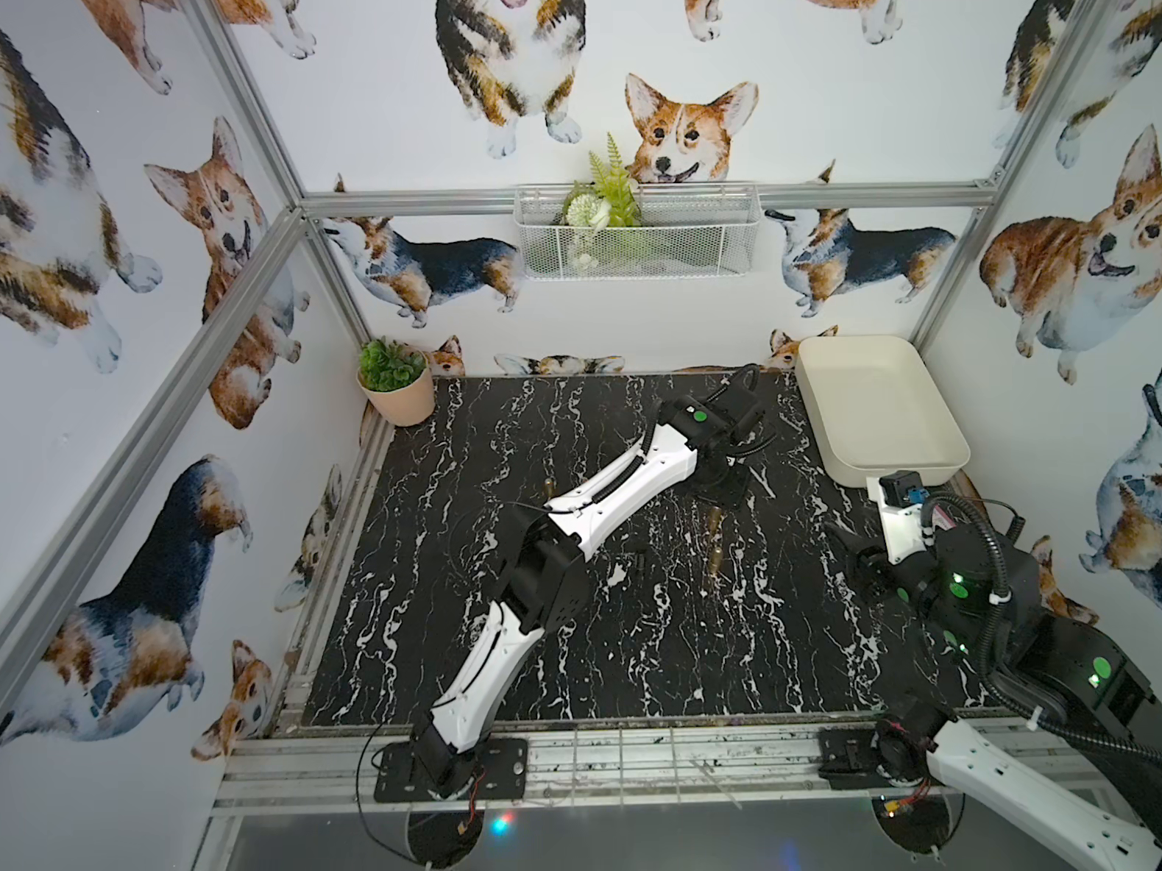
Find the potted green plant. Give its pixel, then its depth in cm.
(396, 375), 105.5 cm
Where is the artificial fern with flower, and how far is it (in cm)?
(606, 201), 83.2 cm
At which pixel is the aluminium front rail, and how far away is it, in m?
(761, 769), 0.757 m
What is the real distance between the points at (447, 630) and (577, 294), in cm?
67.2
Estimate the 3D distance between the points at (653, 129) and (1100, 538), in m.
0.904
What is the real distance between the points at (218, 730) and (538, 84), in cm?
102.0
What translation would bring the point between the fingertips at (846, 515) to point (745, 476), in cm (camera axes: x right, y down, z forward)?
-9.6, -3.6, 12.2
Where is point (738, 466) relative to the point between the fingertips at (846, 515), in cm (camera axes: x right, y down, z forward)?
-10.4, -4.9, 13.0
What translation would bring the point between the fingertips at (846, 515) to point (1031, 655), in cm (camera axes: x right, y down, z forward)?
6.8, 8.1, -21.1
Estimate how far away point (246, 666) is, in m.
0.804
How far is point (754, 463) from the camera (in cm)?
108.5
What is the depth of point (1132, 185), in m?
0.729
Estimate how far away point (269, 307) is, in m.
0.865
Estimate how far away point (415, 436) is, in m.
1.139
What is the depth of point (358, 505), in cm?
105.5
